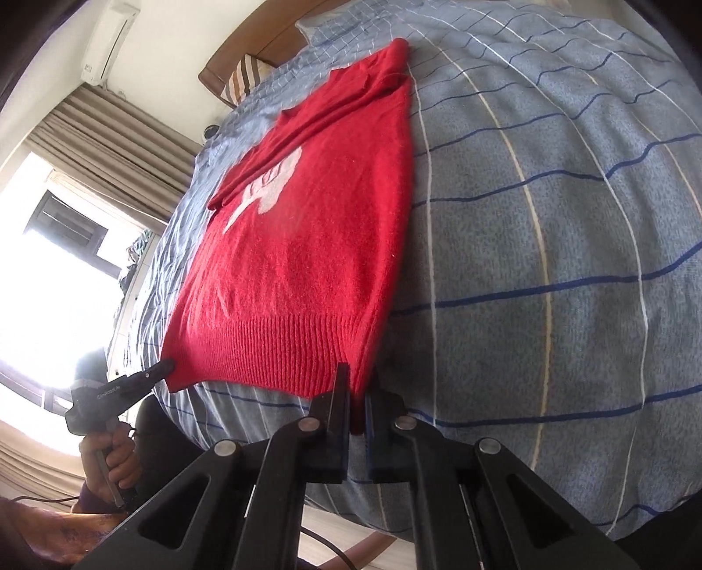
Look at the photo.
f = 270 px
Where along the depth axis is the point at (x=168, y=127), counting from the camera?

Around 173.7 centimeters.

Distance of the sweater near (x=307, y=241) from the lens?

Around 16.6 centimeters.

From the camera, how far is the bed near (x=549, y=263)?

Around 8.4 centimeters.

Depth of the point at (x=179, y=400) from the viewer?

Around 31.9 centimeters.

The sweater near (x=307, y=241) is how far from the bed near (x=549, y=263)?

Around 13.5 centimeters.

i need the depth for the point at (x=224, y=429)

Around 22.8 centimeters.

